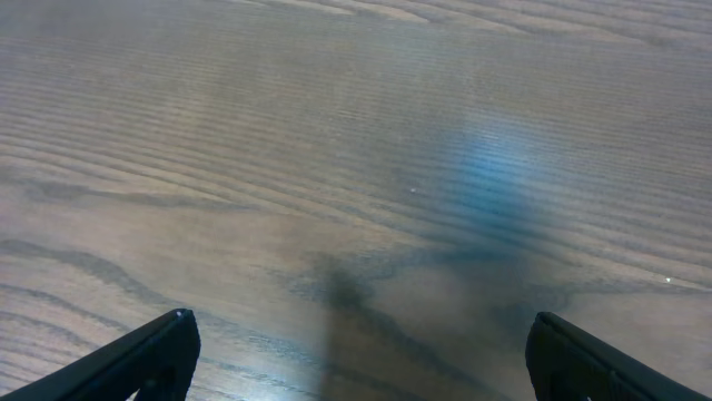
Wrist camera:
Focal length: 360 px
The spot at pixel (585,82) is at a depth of 24.8 cm.
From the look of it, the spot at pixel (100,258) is 21.5 cm from the camera.
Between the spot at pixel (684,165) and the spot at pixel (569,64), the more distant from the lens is the spot at pixel (569,64).
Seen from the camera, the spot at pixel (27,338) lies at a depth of 19.8 cm.
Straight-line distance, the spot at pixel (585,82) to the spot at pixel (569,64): 2.0 cm.
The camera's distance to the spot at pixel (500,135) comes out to 23.5 cm.
